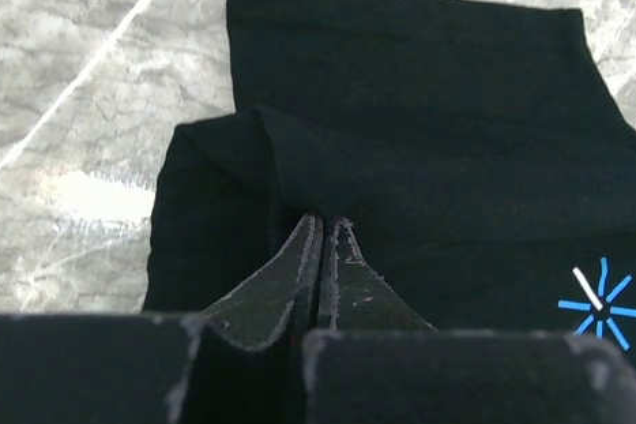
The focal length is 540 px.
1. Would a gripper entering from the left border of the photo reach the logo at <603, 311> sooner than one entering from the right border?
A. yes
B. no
B.
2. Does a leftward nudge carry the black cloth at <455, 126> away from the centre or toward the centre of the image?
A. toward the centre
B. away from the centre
A.
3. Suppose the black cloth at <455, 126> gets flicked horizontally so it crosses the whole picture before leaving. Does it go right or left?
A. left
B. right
A.
